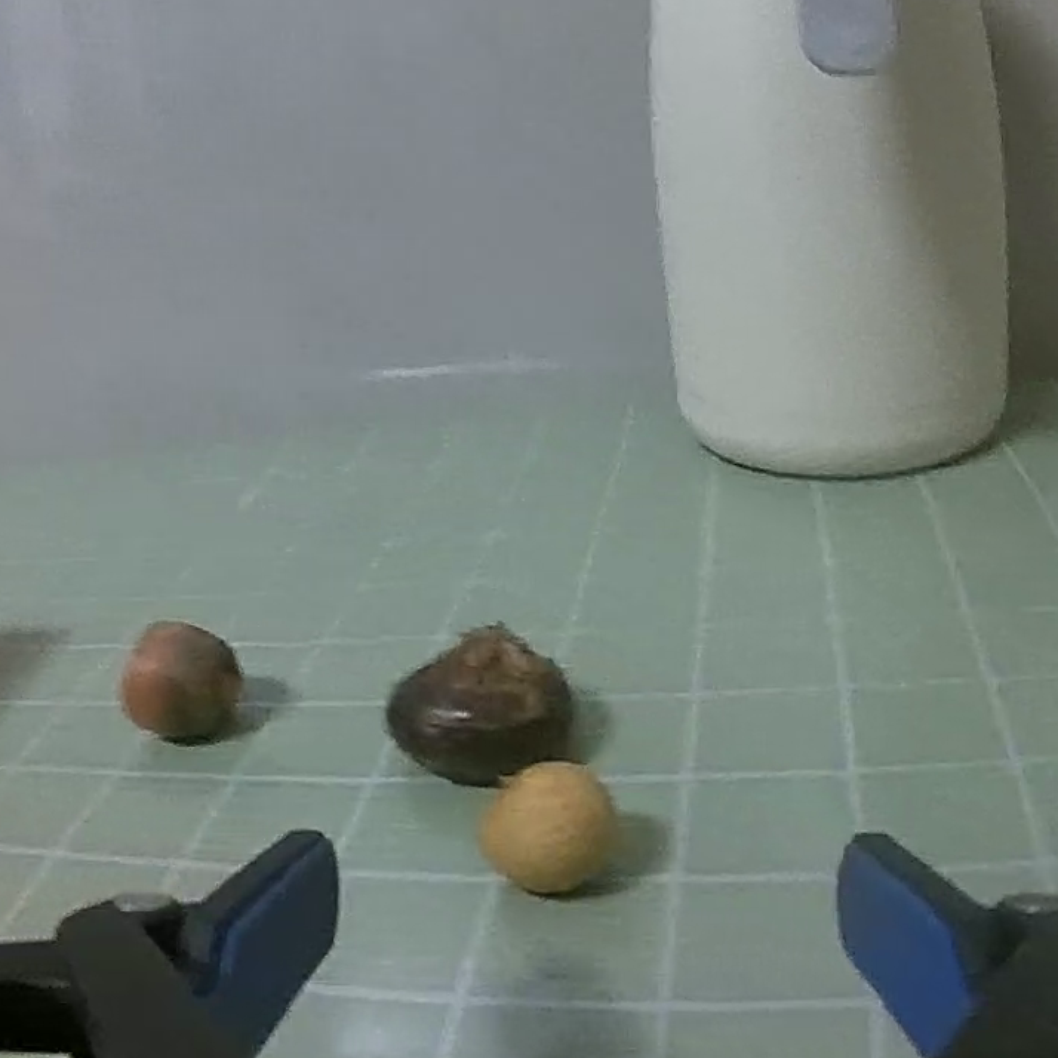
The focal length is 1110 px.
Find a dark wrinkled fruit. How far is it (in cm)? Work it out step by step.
Position in the image: (489, 710)
Edge pixels: (418, 763), (556, 665)
Apparent size = √((556 − 418)² + (763 − 665)²) = 169 px
Actual size ≈ 3.8 cm
Depth = focal length × actual size ÷ apparent size = 1110 × 3.8 ÷ 169 = 25.0 cm
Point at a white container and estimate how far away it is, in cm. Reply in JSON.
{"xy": [827, 154], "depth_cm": 32.3}
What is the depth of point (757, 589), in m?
0.315
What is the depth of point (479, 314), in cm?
50.6
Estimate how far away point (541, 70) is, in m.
0.450
